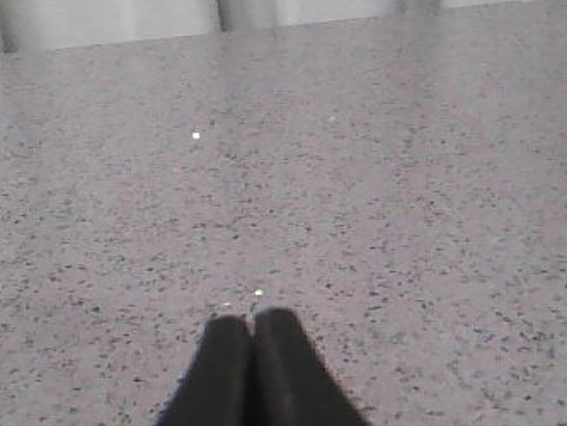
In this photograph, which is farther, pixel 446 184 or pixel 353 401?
pixel 446 184

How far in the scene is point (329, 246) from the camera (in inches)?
13.01

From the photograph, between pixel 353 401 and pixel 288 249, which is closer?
pixel 353 401

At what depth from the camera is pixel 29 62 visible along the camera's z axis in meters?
0.608

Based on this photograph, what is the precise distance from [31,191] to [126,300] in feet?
0.402

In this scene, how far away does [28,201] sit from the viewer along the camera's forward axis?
15.43 inches

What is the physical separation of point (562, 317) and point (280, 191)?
14.3 centimetres

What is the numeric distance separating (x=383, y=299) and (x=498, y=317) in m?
0.039

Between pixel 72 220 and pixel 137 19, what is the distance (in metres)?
0.300

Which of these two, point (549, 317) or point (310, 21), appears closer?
point (549, 317)

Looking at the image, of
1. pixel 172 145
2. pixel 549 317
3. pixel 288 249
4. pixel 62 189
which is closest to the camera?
pixel 549 317

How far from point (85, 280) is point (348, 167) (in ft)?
0.447

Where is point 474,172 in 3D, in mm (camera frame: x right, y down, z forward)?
(85, -18, 375)

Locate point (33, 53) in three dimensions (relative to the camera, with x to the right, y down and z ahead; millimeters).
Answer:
(-192, -122, 626)

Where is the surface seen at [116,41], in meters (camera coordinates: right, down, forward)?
(-0.132, -0.135, 0.646)

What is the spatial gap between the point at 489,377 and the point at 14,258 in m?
0.198

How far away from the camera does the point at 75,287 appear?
32.1 cm

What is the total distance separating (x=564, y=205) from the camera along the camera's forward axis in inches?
13.46

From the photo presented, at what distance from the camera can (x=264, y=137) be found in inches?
17.23

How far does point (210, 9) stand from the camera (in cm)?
63.4

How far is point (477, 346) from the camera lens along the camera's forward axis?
267 millimetres

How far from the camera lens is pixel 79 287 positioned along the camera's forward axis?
1.051ft

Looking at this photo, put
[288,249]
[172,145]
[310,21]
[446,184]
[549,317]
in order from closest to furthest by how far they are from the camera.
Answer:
[549,317] < [288,249] < [446,184] < [172,145] < [310,21]
